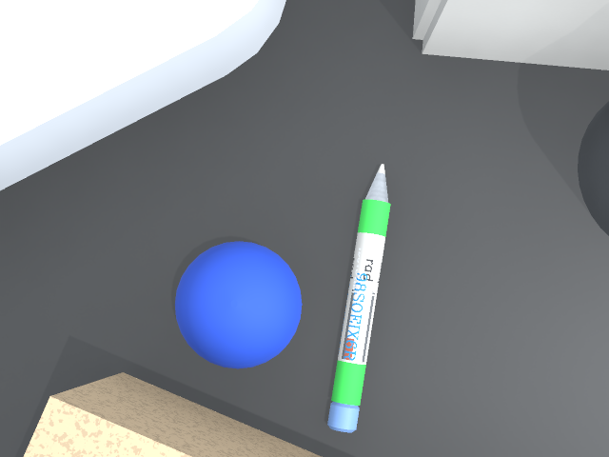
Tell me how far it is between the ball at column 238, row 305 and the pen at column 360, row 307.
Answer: 1.8in
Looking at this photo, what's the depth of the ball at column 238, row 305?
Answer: 8.7in
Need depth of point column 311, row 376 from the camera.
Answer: 10.1in
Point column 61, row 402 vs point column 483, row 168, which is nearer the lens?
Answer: Point column 61, row 402
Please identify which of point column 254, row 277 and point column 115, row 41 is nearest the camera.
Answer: Point column 254, row 277
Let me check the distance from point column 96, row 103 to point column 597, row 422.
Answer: 7.2in
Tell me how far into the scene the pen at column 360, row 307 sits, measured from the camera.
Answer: 9.8in
